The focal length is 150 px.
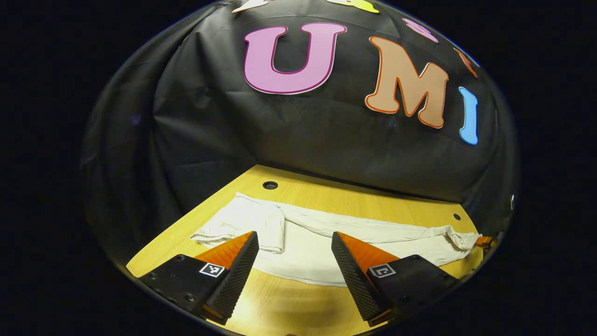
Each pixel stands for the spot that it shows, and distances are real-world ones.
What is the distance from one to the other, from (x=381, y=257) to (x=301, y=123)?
41.0 cm

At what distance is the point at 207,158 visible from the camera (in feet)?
1.781

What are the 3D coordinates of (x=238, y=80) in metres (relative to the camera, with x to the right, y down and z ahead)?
(-0.190, -0.327, 0.362)

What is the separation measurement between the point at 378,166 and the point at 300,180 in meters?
0.288

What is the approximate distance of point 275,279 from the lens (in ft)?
0.709

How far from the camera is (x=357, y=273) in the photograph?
0.229ft

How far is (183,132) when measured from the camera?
1.478 ft

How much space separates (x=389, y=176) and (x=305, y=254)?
393 mm

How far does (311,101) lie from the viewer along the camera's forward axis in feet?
1.202

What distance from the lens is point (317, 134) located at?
0.428 metres

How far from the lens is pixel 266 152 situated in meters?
0.532

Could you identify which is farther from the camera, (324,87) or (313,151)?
(313,151)

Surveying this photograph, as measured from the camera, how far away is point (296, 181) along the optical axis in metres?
0.552

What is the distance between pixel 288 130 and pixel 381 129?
0.921ft

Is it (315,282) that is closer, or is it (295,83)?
(315,282)

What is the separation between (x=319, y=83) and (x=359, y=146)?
23.7 centimetres

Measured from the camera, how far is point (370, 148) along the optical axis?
1.356ft

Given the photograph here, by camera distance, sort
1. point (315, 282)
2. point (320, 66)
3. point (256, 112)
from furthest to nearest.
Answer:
point (256, 112)
point (320, 66)
point (315, 282)

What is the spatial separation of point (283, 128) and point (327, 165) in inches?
7.94

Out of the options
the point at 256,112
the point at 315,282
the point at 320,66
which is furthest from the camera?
the point at 256,112

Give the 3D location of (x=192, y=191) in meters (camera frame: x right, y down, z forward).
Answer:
(-0.499, 0.108, 0.571)

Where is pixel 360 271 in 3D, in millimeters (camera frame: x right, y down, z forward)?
(40, 74, 70)
